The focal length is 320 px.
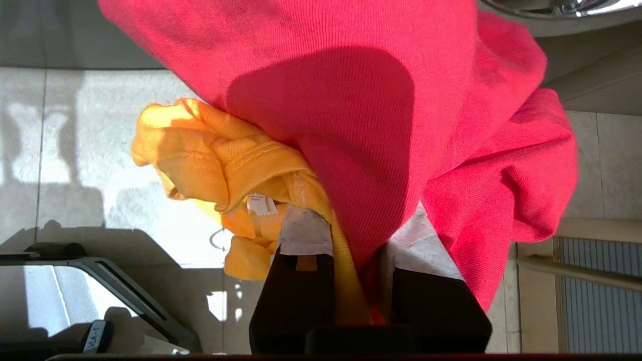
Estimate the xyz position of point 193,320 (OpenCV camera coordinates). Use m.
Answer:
(-0.257, 0.274, 0.636)

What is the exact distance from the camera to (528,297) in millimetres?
822

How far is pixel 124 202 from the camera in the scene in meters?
0.641

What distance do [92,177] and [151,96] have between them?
202 millimetres

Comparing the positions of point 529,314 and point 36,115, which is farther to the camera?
point 529,314

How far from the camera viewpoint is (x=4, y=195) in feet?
1.941

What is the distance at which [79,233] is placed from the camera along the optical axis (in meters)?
0.617

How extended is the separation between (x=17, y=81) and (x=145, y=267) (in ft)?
1.431

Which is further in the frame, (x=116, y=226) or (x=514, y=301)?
(x=514, y=301)

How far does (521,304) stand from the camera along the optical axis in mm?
841

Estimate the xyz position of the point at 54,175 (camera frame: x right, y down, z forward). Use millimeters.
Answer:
(-518, -12, 617)

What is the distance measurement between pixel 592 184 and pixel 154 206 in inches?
46.59

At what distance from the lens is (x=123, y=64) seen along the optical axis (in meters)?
0.643

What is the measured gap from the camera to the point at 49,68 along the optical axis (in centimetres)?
63.2

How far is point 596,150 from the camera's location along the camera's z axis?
0.971 meters

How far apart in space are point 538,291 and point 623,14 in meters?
0.619
